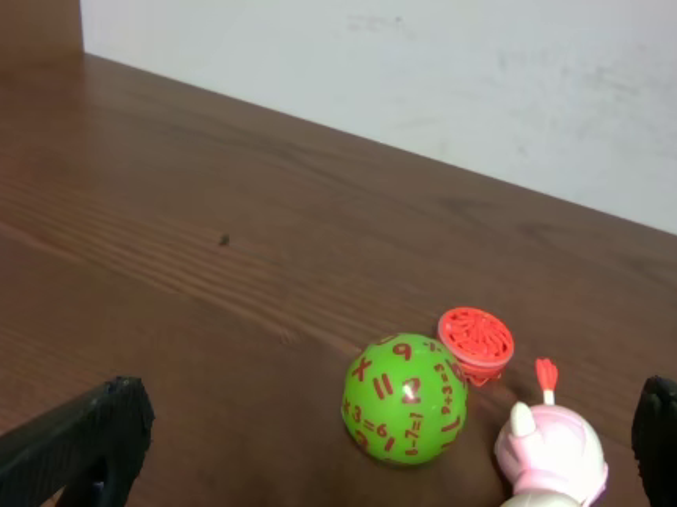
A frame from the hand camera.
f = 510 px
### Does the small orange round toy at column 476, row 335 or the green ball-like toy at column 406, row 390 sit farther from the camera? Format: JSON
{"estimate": "small orange round toy"}

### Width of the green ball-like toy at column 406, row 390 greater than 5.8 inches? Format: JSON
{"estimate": false}

